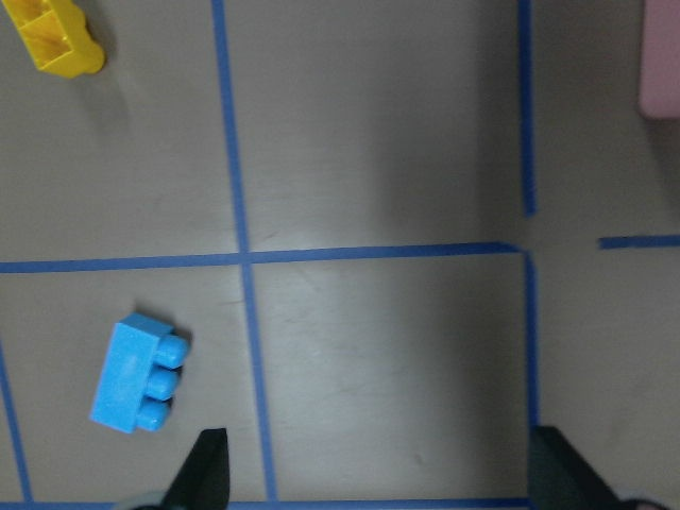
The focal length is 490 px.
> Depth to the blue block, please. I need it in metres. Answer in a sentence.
The blue block sits about 0.420 metres away.
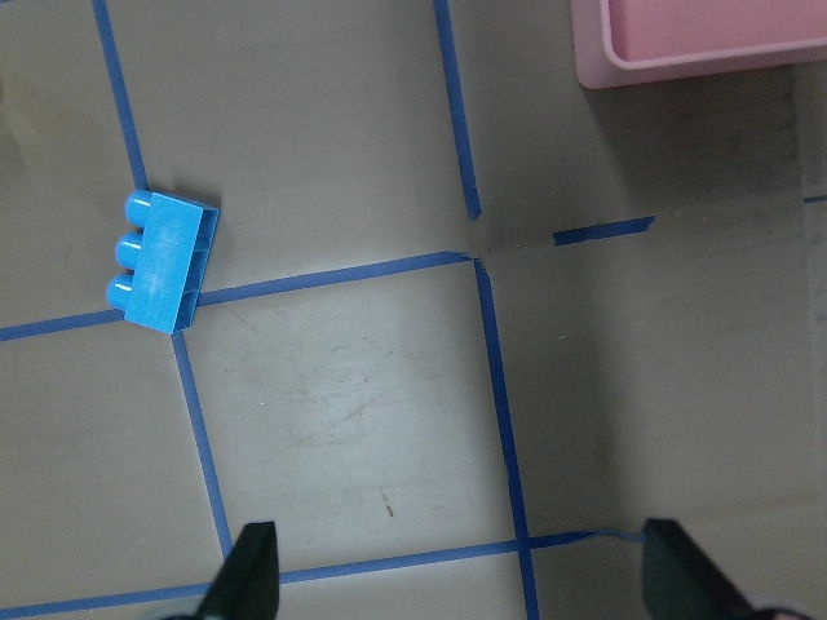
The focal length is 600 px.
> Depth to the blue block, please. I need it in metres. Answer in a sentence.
The blue block sits about 0.420 metres away.
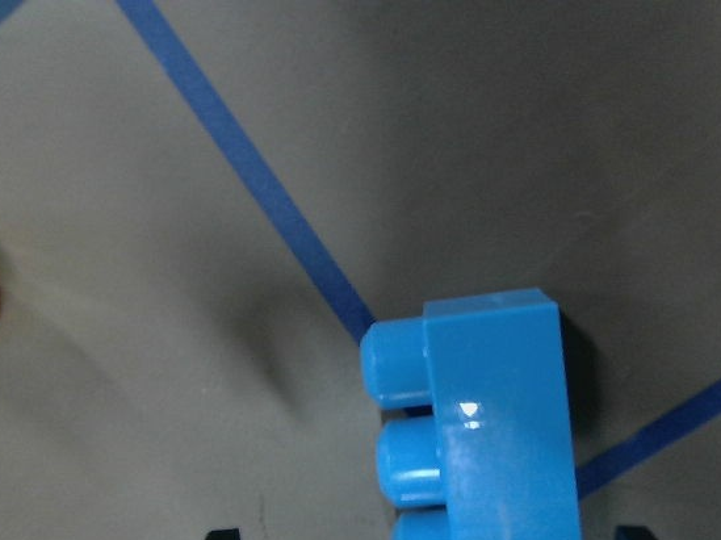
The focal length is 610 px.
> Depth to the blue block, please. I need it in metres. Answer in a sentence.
The blue block sits about 0.176 metres away.
